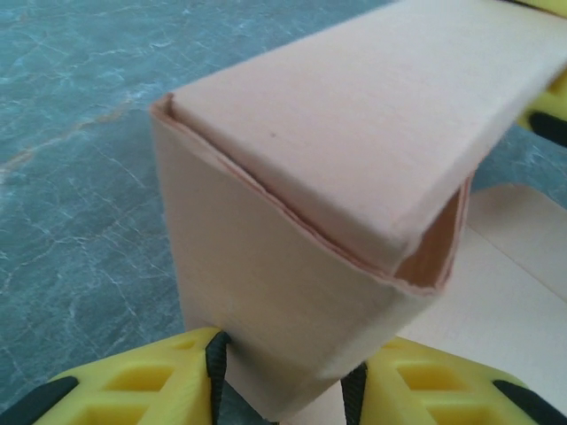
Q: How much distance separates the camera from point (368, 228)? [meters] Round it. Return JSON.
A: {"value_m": 0.04}
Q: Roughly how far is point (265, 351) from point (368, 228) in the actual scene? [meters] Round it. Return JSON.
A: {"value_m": 0.05}
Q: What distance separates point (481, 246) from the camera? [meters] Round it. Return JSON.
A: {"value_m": 0.18}
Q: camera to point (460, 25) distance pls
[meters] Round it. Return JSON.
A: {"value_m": 0.08}
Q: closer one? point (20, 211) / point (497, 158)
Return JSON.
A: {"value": "point (20, 211)"}
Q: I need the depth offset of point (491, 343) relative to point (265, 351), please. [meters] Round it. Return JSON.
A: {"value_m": 0.07}
